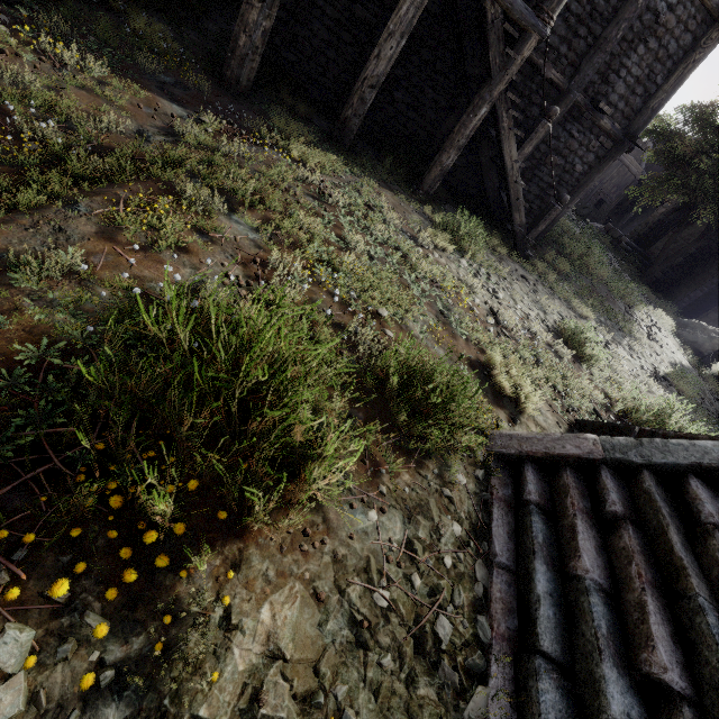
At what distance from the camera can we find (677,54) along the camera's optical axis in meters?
9.29

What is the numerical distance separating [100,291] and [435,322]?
377 centimetres

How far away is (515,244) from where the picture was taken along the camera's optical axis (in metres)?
10.5

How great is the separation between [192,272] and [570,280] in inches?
479

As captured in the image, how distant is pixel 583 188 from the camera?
1138cm

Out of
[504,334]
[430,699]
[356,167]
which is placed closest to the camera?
[430,699]

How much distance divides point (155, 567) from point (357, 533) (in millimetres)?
1210

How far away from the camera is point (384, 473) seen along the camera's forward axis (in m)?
2.89

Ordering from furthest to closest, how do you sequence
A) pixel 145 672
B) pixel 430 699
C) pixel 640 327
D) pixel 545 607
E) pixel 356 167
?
1. pixel 640 327
2. pixel 356 167
3. pixel 545 607
4. pixel 430 699
5. pixel 145 672

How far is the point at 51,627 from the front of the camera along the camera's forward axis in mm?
1483

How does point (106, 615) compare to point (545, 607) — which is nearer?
point (106, 615)

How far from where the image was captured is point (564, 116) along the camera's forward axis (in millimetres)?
10039

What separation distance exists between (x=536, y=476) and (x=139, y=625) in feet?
10.8

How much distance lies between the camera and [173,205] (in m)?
3.66

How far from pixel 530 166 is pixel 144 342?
40.2 feet

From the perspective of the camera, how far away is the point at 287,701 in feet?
5.62

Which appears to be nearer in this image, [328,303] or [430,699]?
[430,699]

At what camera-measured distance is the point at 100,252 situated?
114 inches

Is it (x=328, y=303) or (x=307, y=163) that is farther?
(x=307, y=163)

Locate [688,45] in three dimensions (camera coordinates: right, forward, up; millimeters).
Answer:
(8398, 9188, 8025)

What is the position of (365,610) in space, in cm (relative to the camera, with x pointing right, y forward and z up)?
(4, 216, -151)

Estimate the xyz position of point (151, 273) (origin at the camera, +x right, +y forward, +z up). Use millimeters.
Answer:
(-1719, 2965, 709)

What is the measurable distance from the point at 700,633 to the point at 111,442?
3714 millimetres
